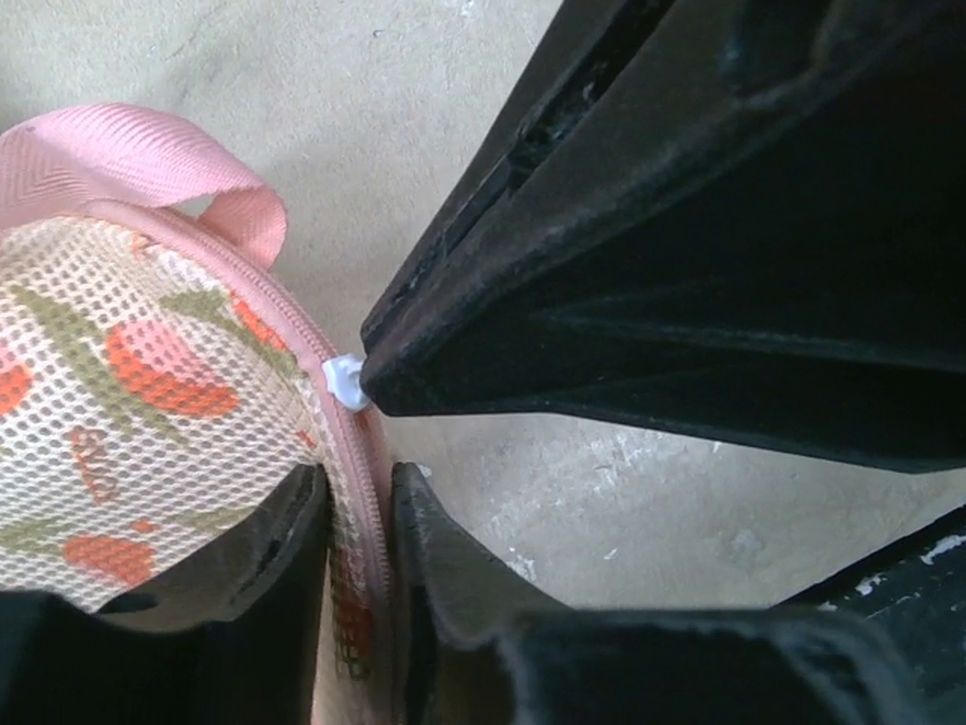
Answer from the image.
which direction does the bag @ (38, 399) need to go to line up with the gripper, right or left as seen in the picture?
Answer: right
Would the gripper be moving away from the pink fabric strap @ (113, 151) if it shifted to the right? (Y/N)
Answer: Y
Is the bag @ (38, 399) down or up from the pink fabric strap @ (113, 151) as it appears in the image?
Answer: down
